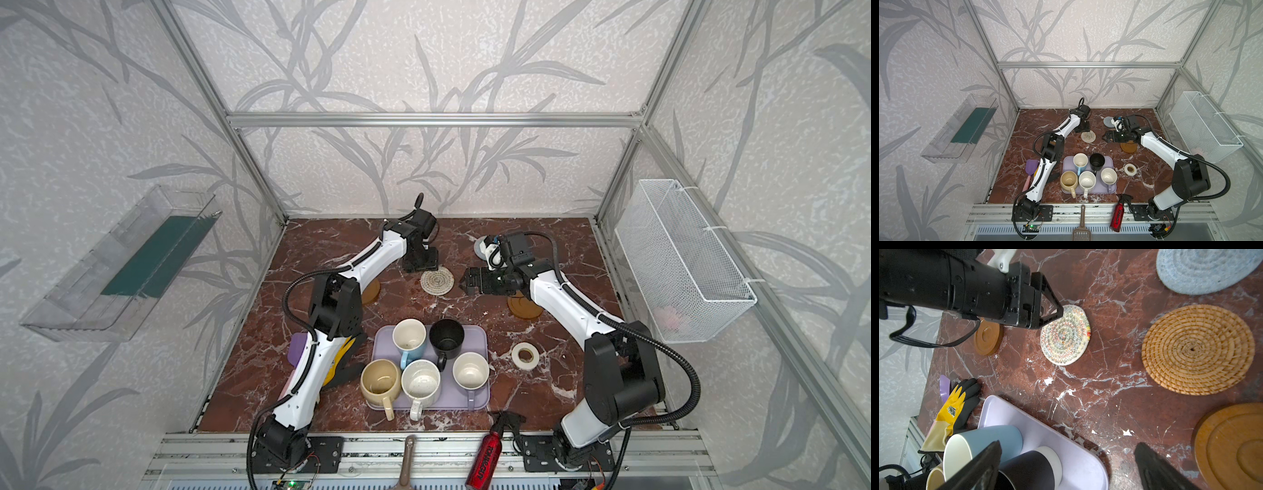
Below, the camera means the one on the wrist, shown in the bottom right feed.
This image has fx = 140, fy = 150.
Before approaching the rattan coaster at (x=1197, y=349), the arm must first move 16.5 cm to the right and 3.4 cm up.
Moving straight along its axis, the tool tip reaches the level of the rattan coaster at (x=1197, y=349) after 9.7 cm.
Compared with the jaws, the yellow glove at (x=951, y=411) is off to the left.
Looking through the camera, the yellow glove at (x=951, y=411) is about 39.0 cm away.
